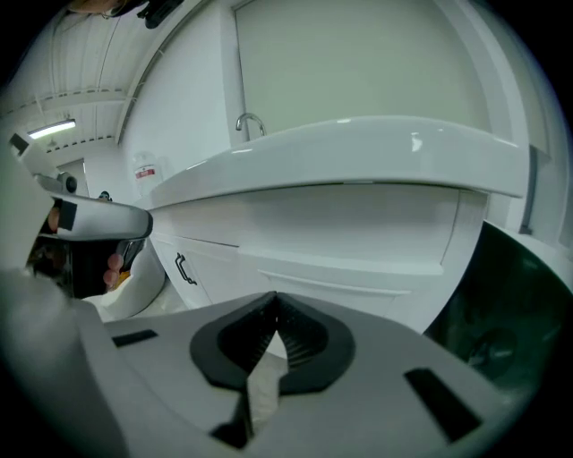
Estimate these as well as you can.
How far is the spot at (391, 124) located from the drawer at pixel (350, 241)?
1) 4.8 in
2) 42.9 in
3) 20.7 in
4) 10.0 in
1)
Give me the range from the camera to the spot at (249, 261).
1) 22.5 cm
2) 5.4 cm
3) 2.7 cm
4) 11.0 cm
1)
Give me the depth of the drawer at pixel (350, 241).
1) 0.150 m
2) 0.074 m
1)
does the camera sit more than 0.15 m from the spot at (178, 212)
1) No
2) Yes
2)
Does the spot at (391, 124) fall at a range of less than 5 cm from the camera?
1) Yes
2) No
2)
